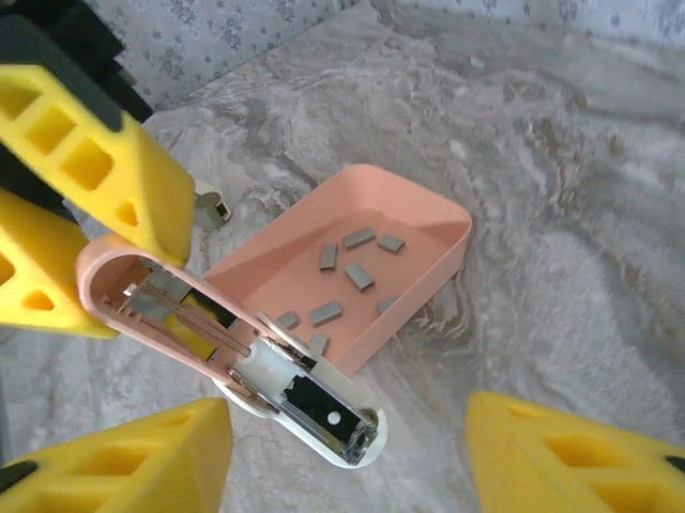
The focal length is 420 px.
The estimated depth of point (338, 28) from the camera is 69.2 cm.
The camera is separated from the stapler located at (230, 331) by 13.4 cm.
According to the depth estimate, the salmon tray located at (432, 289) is 29.7 cm from the camera.
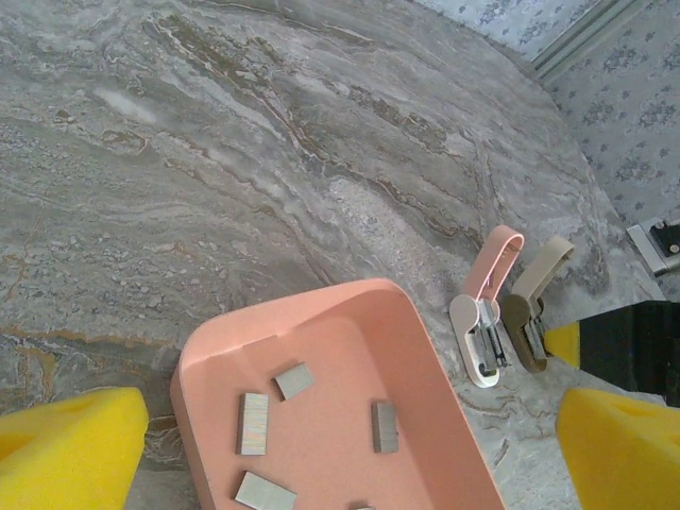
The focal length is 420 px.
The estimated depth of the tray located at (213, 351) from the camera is 19.6 cm.
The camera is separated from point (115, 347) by 18.1 cm.
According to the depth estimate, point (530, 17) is 65.8 cm from the camera.
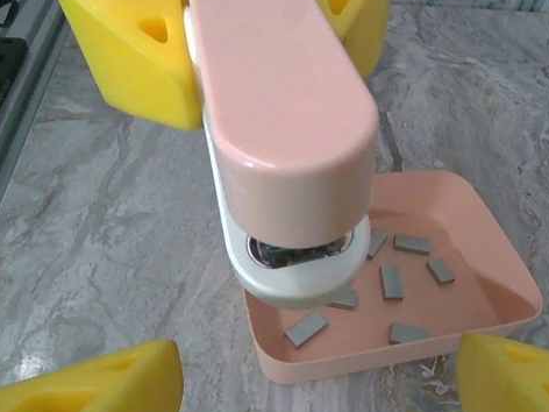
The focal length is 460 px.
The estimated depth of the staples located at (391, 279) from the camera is 31.5 cm.
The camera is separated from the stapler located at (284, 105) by 5.8 cm.
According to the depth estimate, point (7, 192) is 35.9 cm from the camera.
